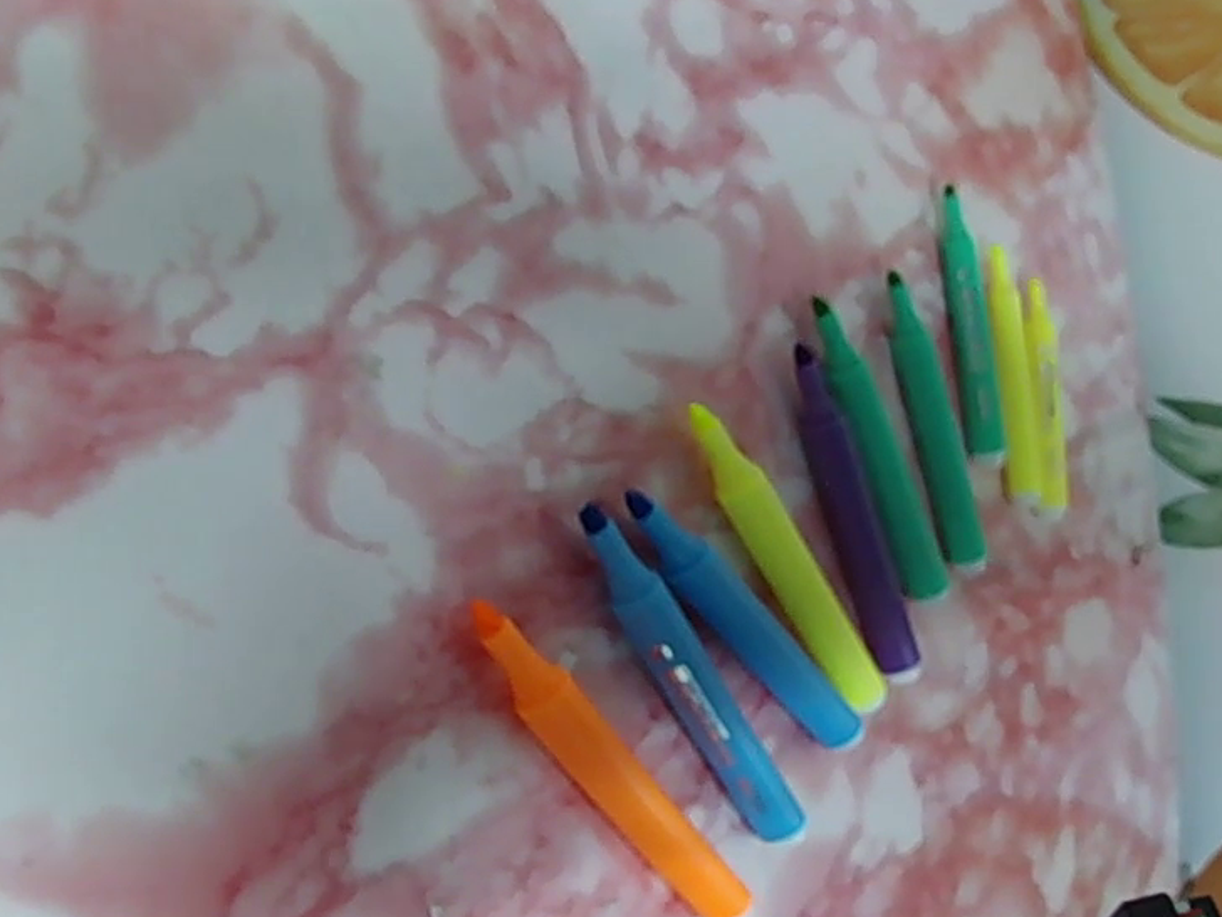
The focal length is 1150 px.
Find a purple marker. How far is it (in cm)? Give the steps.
Pixel: (833, 457)
Endpoints: (796, 347), (904, 679)
Apparent span = √((904 - 796)² + (679 - 347)²) = 349 px
Actual span ≈ 11.8 cm
Depth = focal length · actual span / apparent span = 1150 · 11.8 / 349 = 38.9 cm
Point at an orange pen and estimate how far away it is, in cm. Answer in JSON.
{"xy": [556, 707], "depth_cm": 25.2}
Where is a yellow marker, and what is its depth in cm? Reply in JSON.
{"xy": [742, 487], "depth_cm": 32.0}
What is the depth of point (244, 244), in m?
0.20
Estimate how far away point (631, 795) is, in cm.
26.8
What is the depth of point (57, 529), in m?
0.17
